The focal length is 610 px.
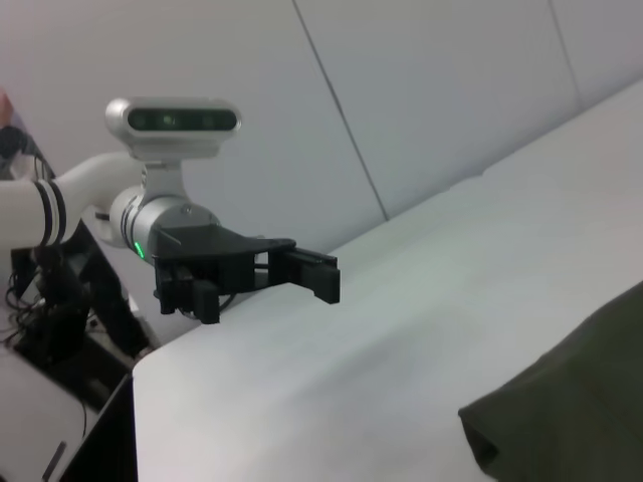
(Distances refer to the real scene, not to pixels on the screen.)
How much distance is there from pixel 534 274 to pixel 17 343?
1.63 m

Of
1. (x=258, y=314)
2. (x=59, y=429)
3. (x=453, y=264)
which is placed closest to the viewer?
(x=453, y=264)

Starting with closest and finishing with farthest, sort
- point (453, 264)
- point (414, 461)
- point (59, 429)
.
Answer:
point (414, 461) < point (453, 264) < point (59, 429)

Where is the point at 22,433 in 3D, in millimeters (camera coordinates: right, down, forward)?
(-912, 571, 1841)

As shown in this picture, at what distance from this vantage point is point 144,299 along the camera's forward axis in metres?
0.90

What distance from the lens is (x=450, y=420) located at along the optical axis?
47.0cm

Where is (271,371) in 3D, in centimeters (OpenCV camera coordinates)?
(-6.1, 14.1, 67.2)

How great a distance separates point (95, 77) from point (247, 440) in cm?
51.0

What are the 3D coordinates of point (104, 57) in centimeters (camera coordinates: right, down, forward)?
(-28.7, -24.0, 79.3)

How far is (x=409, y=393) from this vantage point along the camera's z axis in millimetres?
524

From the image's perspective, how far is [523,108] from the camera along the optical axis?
39.45 inches

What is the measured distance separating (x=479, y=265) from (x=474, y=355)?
0.17 m

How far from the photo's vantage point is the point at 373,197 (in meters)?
0.96

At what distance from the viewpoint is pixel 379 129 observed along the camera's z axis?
936 millimetres

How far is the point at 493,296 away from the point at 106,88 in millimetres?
556

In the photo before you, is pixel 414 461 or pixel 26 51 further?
pixel 26 51

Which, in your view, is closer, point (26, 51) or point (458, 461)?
point (458, 461)

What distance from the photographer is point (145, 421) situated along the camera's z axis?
694mm

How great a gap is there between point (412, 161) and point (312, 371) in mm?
452

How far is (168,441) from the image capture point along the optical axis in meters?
0.63

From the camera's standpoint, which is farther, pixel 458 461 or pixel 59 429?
pixel 59 429

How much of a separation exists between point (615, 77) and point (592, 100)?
55 millimetres

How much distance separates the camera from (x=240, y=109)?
0.86m
